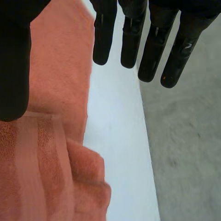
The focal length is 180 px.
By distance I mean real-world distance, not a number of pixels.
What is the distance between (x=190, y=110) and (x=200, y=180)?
220mm

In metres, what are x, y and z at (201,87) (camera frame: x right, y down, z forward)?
(0.299, -0.076, 0.611)

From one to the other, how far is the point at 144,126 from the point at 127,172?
0.681ft

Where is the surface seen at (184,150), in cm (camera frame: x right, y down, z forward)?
(24.0, 12.9, 60.1)

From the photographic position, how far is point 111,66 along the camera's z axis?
1.972 feet

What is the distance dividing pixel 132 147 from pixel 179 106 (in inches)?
8.78

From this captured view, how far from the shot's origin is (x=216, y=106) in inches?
22.63

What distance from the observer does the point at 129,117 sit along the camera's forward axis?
60.5 centimetres

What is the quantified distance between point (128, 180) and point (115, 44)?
461 millimetres

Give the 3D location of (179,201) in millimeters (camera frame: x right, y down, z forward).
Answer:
(216, 287, 579)

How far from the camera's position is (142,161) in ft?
1.97

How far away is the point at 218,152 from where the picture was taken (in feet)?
1.80

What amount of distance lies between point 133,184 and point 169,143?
0.637 feet

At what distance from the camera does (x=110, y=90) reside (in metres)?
0.57

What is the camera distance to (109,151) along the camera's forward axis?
1.590ft

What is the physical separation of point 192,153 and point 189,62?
313 millimetres

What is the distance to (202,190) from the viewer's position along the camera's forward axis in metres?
0.55

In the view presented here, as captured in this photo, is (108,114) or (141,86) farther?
(141,86)

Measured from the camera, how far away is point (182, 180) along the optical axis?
58.6 centimetres
